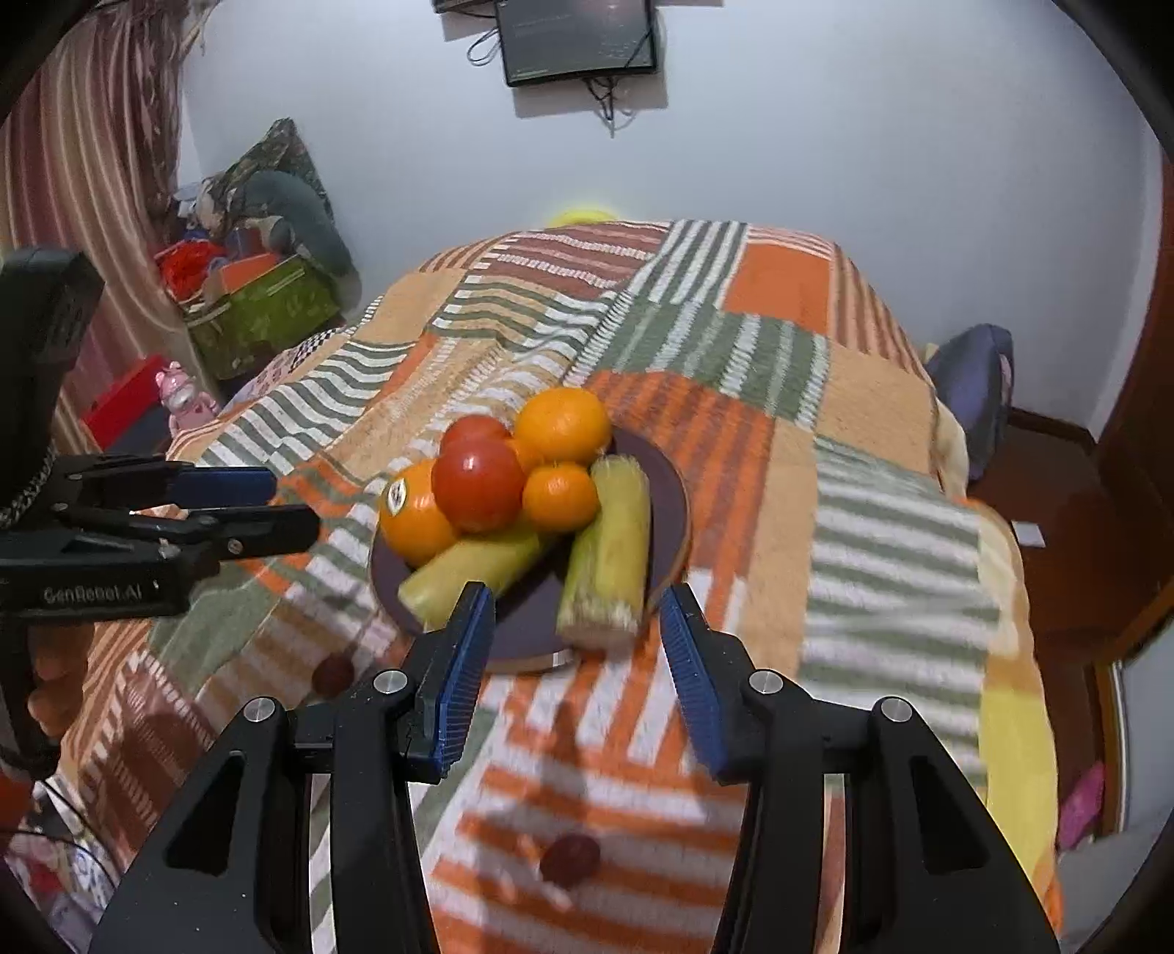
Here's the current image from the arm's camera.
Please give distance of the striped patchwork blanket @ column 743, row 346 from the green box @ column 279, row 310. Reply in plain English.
Straight line: 148.0 cm.
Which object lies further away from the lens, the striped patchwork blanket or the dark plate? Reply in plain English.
Farther: the striped patchwork blanket
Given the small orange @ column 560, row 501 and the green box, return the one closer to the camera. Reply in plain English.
That would be the small orange.
